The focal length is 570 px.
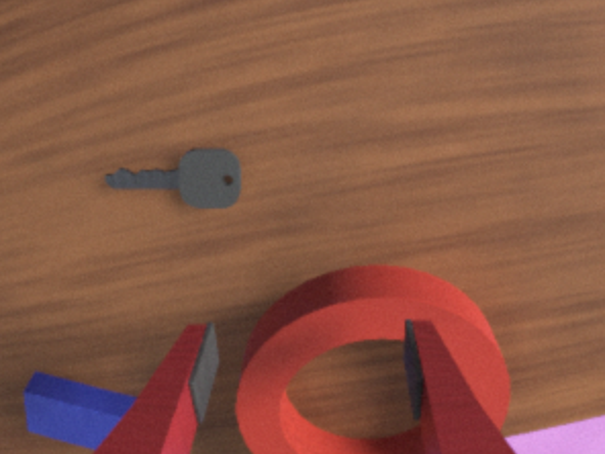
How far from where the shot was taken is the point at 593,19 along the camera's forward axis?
170mm

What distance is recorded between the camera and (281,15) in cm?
17.6

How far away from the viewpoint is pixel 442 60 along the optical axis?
0.591 ft

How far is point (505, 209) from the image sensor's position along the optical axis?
0.202m

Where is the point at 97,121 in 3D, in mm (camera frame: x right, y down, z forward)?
(-73, -38, 192)

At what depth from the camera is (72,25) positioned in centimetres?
17.8

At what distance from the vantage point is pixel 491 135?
19.0 centimetres

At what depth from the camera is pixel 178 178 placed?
19.8cm

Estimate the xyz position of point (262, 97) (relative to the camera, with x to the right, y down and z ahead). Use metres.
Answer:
(-0.014, -0.044, 0.188)

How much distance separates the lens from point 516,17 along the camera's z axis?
173 mm
